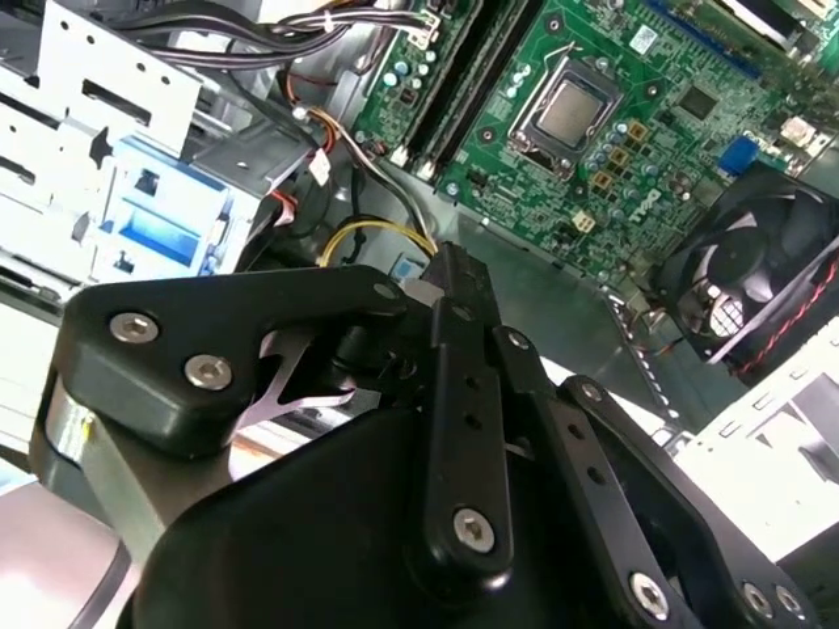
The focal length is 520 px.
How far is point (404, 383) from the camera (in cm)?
11.1
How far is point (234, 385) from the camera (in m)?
0.07
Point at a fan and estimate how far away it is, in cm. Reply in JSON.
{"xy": [743, 271], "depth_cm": 26.6}
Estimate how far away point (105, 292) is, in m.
0.08
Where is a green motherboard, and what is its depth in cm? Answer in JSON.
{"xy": [590, 125], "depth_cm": 33.2}
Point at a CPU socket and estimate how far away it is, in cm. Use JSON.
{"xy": [574, 98], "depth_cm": 32.4}
